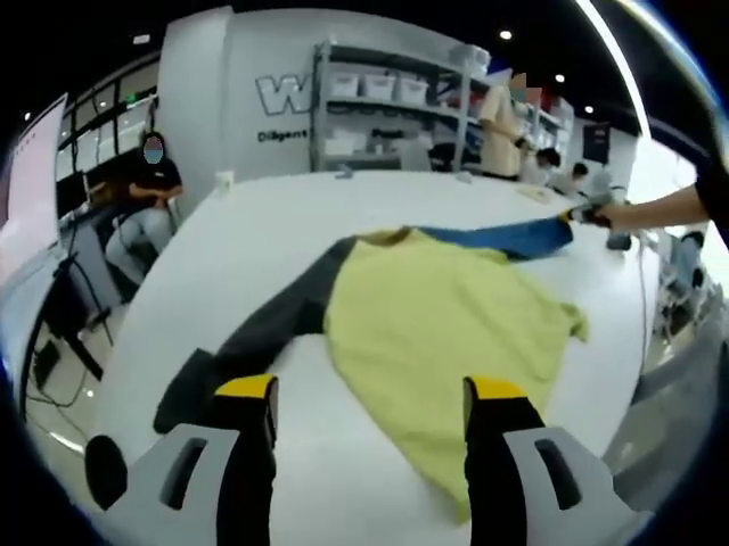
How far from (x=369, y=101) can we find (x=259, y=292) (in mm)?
2119

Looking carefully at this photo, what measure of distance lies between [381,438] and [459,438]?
0.066m

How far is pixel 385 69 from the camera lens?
208.4 cm

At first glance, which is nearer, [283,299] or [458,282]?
[283,299]

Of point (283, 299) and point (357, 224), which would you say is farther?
point (357, 224)

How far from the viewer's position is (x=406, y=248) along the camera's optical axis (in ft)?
1.347

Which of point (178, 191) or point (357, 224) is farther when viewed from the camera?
point (178, 191)

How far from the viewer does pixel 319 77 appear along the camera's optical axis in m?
1.846

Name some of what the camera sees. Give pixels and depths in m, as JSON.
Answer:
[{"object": "white table", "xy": [228, 245], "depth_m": 0.415}, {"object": "blue sleeve", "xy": [513, 237], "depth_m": 0.488}, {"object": "dark grey sleeve", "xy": [268, 330], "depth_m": 0.220}, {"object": "small white cup", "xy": [224, 179], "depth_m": 0.672}]

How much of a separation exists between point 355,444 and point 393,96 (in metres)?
2.528

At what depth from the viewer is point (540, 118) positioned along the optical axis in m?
2.577

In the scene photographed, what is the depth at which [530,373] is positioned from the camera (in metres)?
0.207

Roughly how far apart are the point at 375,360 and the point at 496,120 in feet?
5.685

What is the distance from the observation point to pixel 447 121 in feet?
8.818

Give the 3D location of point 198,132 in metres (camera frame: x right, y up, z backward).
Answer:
(-1.584, 1.317, -1.553)

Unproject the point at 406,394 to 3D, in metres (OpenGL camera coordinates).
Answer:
(0.033, -0.107, -0.197)

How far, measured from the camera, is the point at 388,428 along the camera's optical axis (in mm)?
169

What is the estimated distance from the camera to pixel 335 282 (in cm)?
32.6
